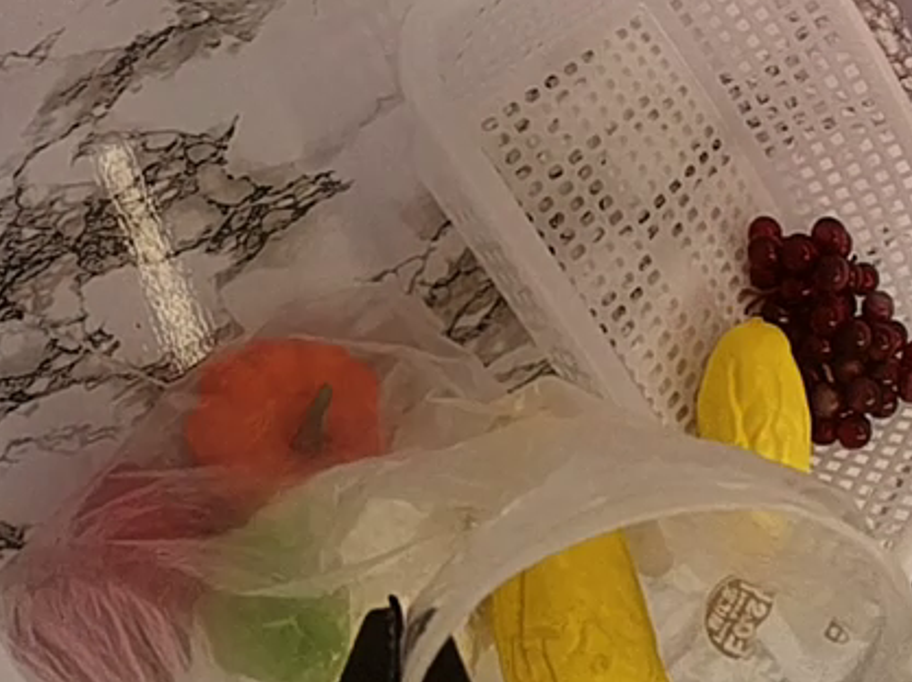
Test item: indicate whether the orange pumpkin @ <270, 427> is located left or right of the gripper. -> left
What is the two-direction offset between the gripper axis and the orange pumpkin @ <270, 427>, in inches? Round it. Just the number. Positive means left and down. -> 2, 3
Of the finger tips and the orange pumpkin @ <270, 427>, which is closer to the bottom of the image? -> the finger tips
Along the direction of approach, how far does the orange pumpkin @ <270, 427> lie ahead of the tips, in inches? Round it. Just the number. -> 5
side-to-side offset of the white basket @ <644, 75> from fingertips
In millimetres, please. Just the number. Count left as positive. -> -138
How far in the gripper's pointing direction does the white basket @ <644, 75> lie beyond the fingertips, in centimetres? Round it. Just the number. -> 34
